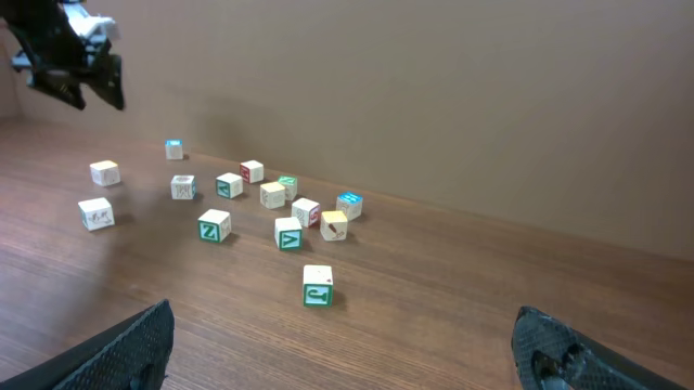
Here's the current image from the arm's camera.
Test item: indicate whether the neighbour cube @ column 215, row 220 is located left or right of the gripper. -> Left
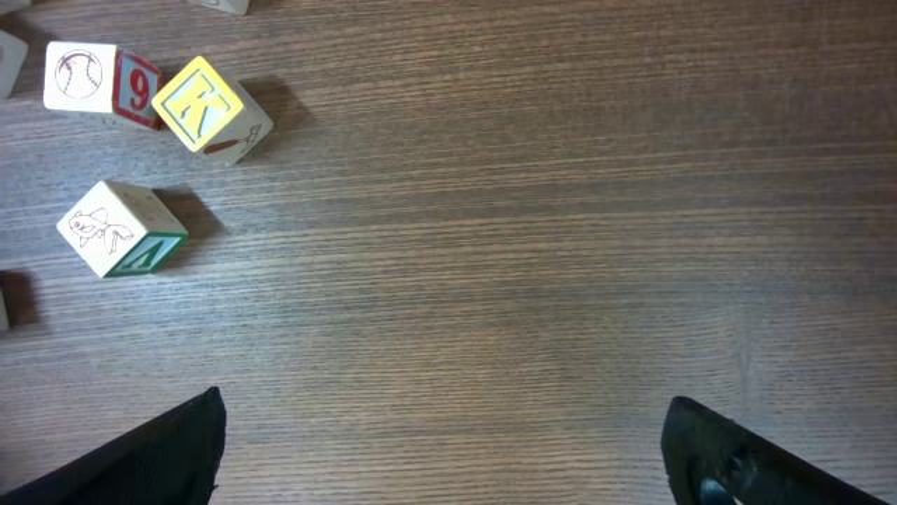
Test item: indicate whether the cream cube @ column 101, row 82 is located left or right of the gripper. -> Left
